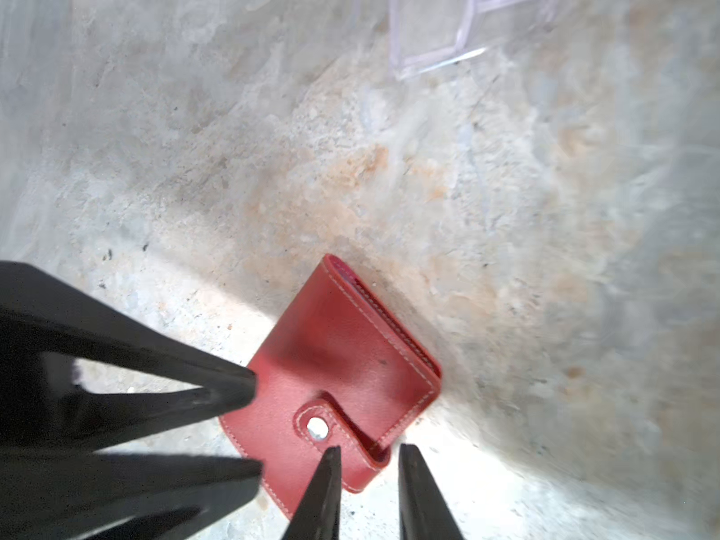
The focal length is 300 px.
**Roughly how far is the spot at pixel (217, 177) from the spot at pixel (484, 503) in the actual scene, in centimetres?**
21.8 cm

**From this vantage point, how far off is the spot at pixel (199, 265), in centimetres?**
20.4 cm

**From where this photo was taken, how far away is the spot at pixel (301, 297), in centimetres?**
14.4 cm

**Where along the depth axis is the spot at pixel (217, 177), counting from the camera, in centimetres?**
20.0 cm

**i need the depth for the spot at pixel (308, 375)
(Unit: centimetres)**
14.1 cm

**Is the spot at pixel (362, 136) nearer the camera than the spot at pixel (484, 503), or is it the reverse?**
the spot at pixel (484, 503)

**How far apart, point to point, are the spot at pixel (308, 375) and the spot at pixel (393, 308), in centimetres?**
4.9 cm

